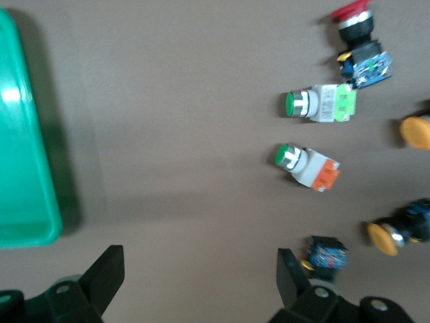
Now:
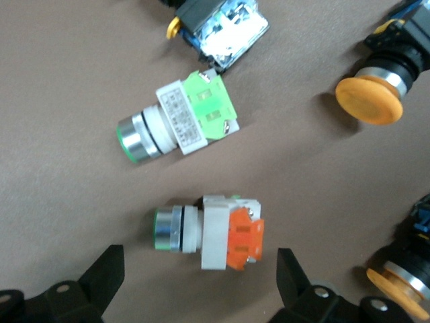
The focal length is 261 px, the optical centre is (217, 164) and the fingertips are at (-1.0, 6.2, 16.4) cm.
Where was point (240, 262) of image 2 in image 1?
[318, 187]
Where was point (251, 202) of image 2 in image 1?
[334, 160]
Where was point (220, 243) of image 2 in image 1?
[314, 173]
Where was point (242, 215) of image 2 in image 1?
[330, 164]
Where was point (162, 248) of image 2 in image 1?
[280, 165]
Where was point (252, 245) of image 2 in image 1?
[328, 181]
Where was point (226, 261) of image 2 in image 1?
[312, 183]
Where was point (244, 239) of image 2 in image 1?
[326, 176]
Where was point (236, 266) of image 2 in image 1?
[315, 188]
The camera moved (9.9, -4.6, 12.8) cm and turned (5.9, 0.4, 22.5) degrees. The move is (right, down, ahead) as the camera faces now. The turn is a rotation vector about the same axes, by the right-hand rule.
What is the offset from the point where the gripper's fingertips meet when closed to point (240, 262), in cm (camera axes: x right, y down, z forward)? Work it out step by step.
Same point in image 1: (318, 187)
Lens distortion: small
Without the rotation = (318, 187) rotated by (-5.9, -0.4, -22.5) degrees = (323, 173)
Disparity in y = 173 - 262 = -89 px
Pixels from centre = 173 - 164 = 9 px
Depth = (focal length × move down - pixels from centre × move ahead) / disparity = (261 × (-4.6) - 9 × 12.8) / (-89) = (-1200.6 - 115.2) / (-89) = -1315.8 / (-89) = 14.8 cm
Right of the camera = (x - centre x) × depth / focal length = (240 - 217) × 14.8 / 261 = 1.3 cm
Down from the camera = (y - centre y) × depth / focal length = (262 - 164) × 14.8 / 261 = 5.6 cm
Offset = (right, down, depth) - fingertips = (1.3, 5.6, 14.8) - (-1.0, 6.2, 16.4) = (2.3, -0.6, -1.6) cm
Between the fingers? maybe
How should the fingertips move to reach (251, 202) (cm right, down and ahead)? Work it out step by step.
Same point in image 1: (334, 160)
Lens distortion: small
Without the rotation = (334, 160) rotated by (-5.9, -0.4, -22.5) degrees = (326, 142)
Disparity in x = 326 - 251 = 75 px
Pixels from centre = 326 - 217 = 109 px
Depth = (focal length × move right - pixels from centre × move ahead) / disparity = (261 × 9.9 - 109 × 12.8) / 75 = (2583.9 - 1395.2) / 75 = 1188.7 / 75 = 15.8 cm
Right of the camera = (x - centre x) × depth / focal length = (251 - 217) × 15.8 / 261 = 2.1 cm
Down from the camera = (y - centre y) × depth / focal length = (202 - 164) × 15.8 / 261 = 2.3 cm
Offset = (right, down, depth) - fingertips = (2.1, 2.3, 15.8) - (-1.0, 6.2, 16.4) = (3.1, -3.9, -0.6) cm
Between the fingers? no
